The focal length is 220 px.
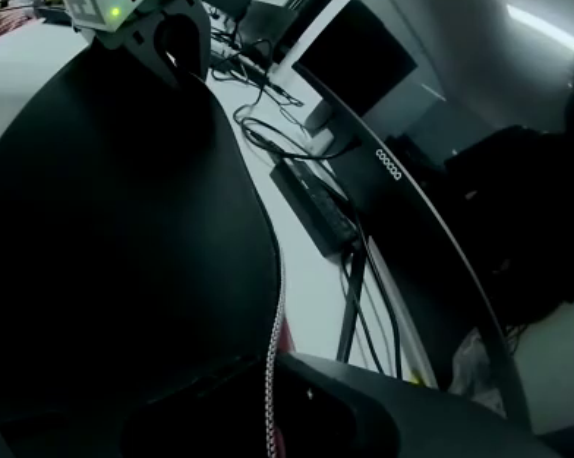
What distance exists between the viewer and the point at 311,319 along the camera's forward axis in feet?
0.585

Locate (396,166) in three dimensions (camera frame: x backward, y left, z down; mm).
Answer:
(-213, -111, -65)

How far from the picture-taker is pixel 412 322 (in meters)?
0.263

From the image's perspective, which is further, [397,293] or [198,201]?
[397,293]

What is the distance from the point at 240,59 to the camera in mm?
538

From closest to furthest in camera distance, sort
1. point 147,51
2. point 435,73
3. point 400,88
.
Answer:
point 147,51, point 435,73, point 400,88

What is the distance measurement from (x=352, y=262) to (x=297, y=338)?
12.9 centimetres

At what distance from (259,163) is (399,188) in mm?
171

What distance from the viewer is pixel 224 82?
41.4 centimetres

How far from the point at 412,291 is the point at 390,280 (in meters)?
0.034

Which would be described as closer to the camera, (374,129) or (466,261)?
(466,261)

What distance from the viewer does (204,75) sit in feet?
0.717

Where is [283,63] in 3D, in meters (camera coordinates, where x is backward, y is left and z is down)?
(-0.727, 0.003, -0.616)

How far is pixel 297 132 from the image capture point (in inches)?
18.48

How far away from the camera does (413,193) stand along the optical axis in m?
0.197

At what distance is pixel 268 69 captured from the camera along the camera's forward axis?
0.611m

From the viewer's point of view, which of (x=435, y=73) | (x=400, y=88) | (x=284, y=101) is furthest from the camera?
(x=284, y=101)

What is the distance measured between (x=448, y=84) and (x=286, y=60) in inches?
29.01

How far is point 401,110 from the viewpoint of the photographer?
21.7 cm

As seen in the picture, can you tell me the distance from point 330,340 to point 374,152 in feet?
0.651

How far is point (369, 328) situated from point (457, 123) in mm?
220

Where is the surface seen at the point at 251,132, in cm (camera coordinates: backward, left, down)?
(-32.0, 5.2, -14.7)
